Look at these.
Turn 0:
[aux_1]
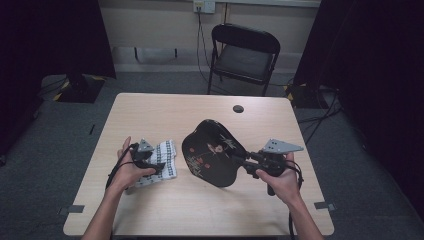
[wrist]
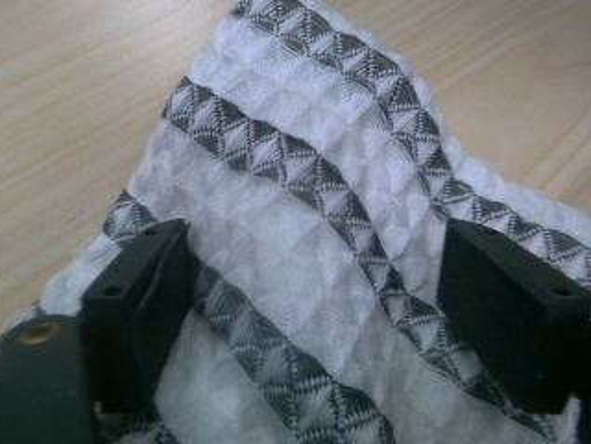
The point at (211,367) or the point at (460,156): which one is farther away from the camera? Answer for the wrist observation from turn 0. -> The point at (460,156)
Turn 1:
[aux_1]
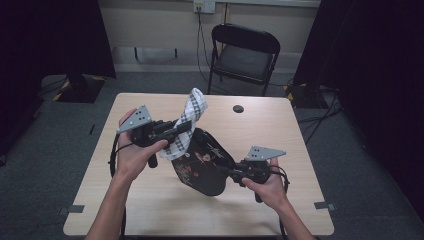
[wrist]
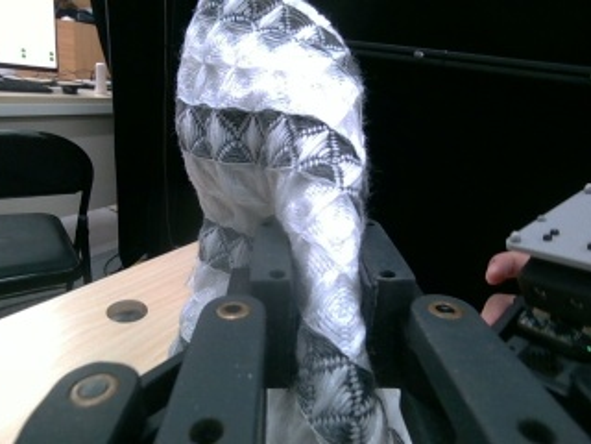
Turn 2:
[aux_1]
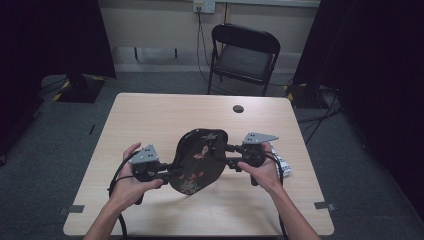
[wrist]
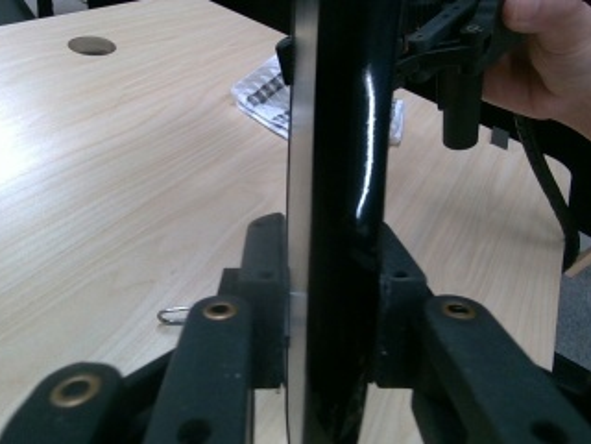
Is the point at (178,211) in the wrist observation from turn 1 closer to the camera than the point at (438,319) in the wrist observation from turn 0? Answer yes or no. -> No
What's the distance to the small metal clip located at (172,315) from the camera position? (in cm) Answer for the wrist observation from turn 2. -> 23.2 cm
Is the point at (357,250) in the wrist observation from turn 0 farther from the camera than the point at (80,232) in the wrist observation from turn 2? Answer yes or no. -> No
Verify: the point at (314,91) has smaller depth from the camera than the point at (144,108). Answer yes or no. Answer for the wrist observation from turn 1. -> Yes
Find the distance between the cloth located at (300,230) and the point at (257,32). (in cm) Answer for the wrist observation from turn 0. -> 5.9 cm
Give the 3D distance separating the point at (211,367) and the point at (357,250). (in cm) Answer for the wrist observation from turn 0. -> 3.9 cm
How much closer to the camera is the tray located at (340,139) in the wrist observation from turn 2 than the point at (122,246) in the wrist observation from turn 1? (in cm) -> 151.0 cm
